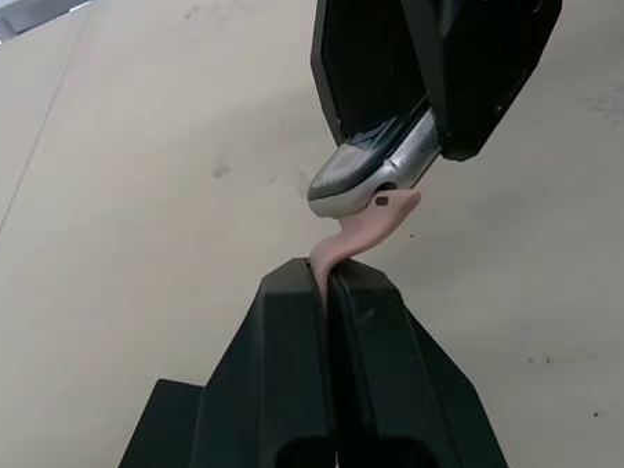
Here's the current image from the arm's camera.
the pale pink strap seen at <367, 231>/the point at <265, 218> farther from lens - the point at <265, 218>
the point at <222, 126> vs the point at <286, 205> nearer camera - the point at <286, 205>
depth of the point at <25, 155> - 15.7 inches
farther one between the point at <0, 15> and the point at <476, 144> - the point at <0, 15>
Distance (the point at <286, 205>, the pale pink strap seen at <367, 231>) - 6.5 inches
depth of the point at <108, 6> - 22.1 inches
